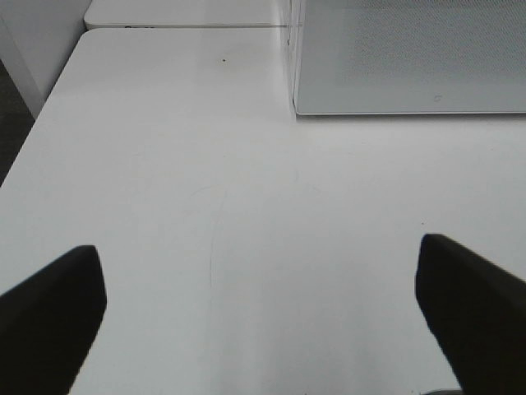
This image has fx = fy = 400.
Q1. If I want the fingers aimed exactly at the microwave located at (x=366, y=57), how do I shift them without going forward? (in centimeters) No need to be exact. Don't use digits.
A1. Twelve centimetres to the right, four centimetres up.

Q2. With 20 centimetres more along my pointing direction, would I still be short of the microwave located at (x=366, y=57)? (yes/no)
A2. Yes.

